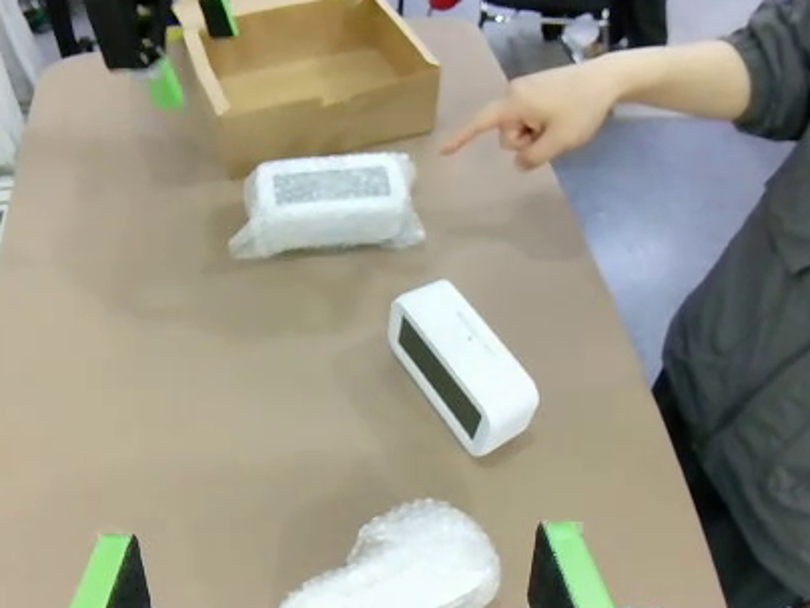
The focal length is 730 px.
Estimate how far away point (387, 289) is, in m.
0.669
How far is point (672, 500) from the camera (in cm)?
54.0
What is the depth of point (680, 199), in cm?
205.3
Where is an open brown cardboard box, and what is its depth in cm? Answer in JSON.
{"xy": [307, 67], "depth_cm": 87.3}
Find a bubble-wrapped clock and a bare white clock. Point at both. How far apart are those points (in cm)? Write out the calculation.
Bubble-wrapped clock: pixel (329, 203), depth ≈ 65.8 cm
Bare white clock: pixel (464, 364), depth ≈ 53.8 cm
Offset in the image plane ≈ 17.3 cm
Depth offset = 65.8 − 53.8 = 12.0 cm
Total distance = √(offset in the image plane² + depth offset²) = √(17.3² + 12.0²) = 21.1 cm
